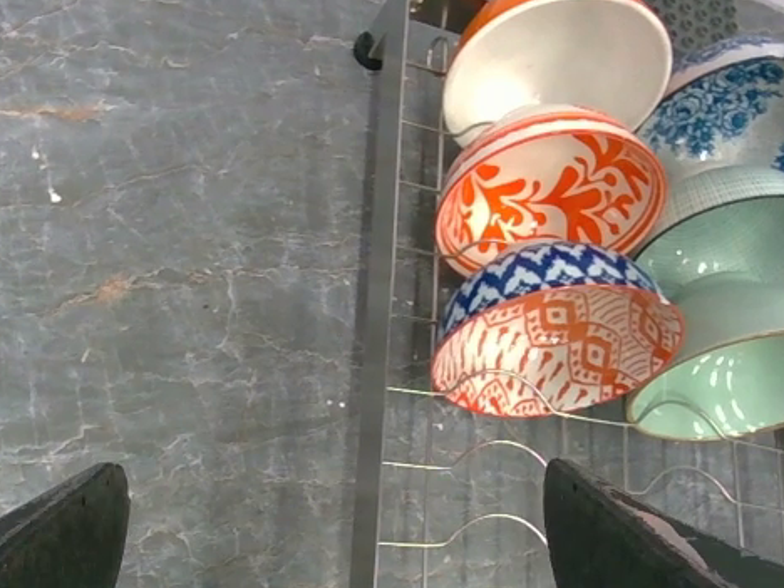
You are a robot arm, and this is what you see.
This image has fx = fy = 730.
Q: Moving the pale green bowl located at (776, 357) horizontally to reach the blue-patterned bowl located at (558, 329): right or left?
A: Left
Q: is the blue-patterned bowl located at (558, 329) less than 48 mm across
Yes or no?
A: No
